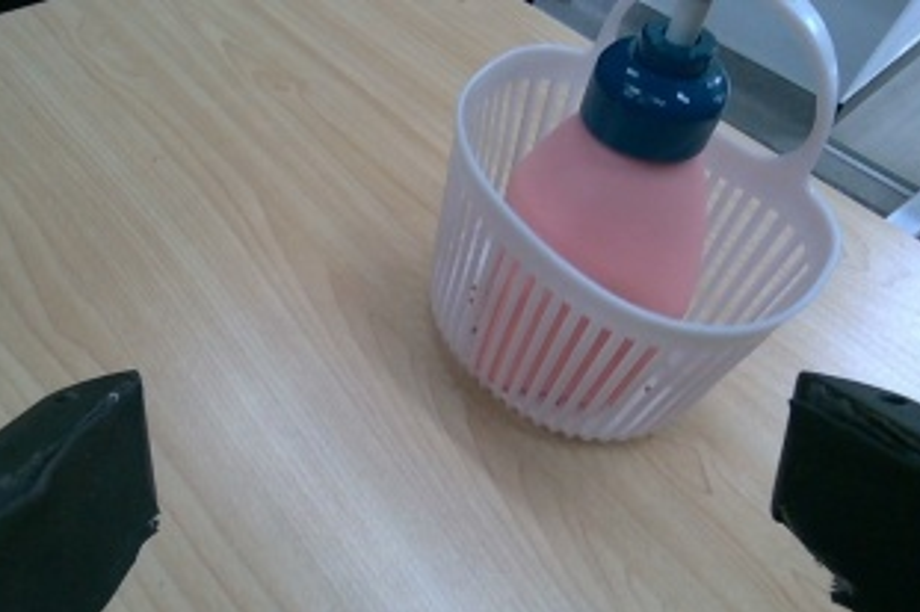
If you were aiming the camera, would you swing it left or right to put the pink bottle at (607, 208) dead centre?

right

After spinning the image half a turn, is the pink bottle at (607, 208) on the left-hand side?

yes

